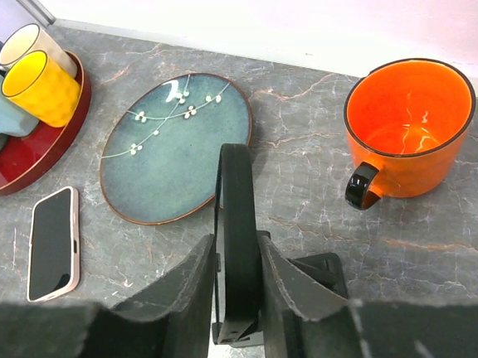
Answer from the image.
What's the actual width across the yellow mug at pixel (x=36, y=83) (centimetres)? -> 11.1 centimetres
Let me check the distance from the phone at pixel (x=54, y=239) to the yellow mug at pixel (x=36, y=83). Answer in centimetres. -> 22.4 centimetres
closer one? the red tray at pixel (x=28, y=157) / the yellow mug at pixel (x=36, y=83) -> the yellow mug
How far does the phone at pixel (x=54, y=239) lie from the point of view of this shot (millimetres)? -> 423 millimetres
